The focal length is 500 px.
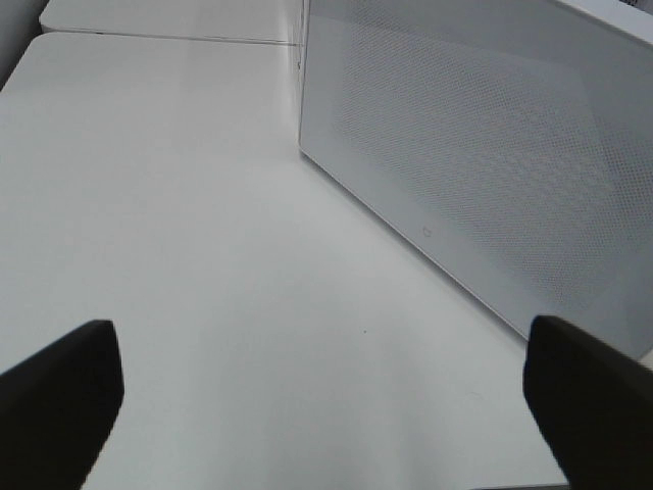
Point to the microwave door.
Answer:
(480, 152)

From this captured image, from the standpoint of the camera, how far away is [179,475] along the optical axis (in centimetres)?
32.6

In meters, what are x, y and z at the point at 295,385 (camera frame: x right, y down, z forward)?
(-0.022, 0.120, 0.372)

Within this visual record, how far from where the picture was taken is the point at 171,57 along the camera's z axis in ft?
2.154

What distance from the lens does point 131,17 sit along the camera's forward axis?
2.355ft

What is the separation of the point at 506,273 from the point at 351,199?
6.90 inches

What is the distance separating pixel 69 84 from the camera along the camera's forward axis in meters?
0.604

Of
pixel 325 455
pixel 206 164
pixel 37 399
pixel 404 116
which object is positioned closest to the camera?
pixel 37 399

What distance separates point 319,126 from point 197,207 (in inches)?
5.63

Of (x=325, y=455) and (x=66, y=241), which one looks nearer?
(x=325, y=455)

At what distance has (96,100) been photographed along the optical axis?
58.6 cm

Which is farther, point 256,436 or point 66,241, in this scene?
point 66,241

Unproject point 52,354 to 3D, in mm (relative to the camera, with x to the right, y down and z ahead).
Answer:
(-52, 25, 98)

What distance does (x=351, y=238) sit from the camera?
47.1 centimetres

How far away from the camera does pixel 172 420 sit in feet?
1.147

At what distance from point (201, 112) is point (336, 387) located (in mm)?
360

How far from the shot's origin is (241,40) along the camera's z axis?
0.695m

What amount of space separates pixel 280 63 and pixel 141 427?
0.476m
